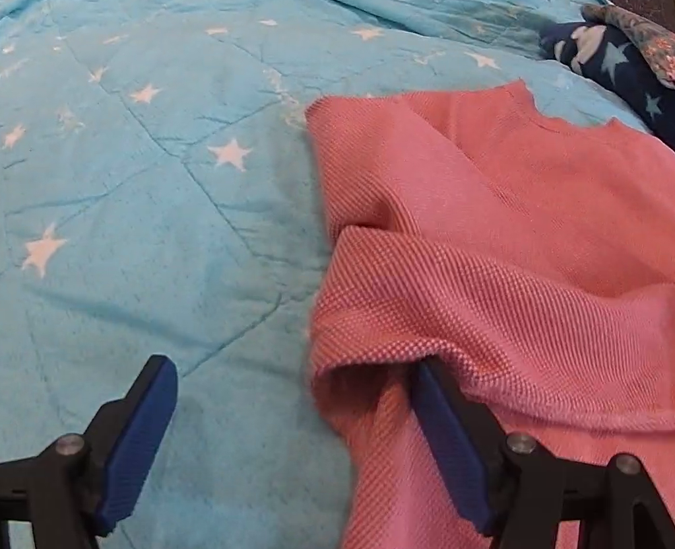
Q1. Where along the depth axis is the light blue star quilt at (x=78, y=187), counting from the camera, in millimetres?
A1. 152

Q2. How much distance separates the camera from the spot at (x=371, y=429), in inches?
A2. 4.1

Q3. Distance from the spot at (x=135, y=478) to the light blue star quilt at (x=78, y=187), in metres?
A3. 0.137

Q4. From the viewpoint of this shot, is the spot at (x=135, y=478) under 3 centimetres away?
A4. No

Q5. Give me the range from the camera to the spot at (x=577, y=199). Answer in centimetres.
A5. 16.8

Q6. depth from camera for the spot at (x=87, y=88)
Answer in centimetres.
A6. 20.6

